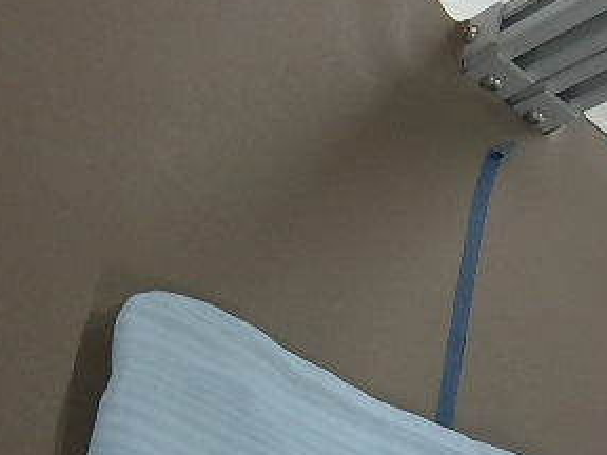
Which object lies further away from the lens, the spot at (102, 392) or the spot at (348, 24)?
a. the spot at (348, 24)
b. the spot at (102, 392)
a. the spot at (348, 24)
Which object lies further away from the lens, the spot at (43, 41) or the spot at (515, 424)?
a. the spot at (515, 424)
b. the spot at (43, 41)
a. the spot at (515, 424)
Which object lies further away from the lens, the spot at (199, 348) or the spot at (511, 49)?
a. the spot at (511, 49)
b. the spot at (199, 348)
a. the spot at (511, 49)
